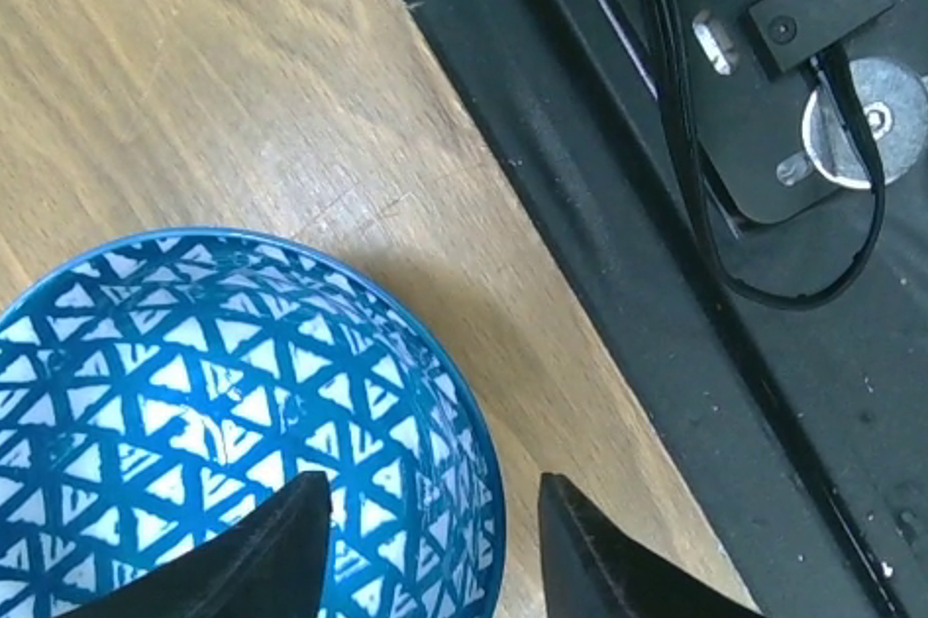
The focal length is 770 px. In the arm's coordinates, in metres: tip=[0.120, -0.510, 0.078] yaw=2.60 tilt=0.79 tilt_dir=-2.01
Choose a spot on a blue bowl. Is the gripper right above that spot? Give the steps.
Blue bowl: pixel (110, 428)
Spot straight below the gripper: (442, 477)
Gap right in the image ≈ -0.075 m
Gap up in the image ≈ 0.010 m
Image right, in the arm's axes = (cos(yaw), sin(yaw)) = (cos(2.60), sin(2.60)) = (-0.857, 0.516)
Image up, in the arm's axes = (-sin(yaw), cos(yaw)) = (-0.516, -0.857)
Move = gap right · image right + gap up · image up = -0.075 · (-0.857, 0.516) + 0.010 · (-0.516, -0.857) = (0.059, -0.047) m
Goal = tip + move = (0.120, -0.510) + (0.059, -0.047) = (0.179, -0.557) m
Distance to move = √(0.059² + (-0.047)²) = 0.075 m
Lined up (within 0.02 m)? 0.075 ≥ 0.02, so no
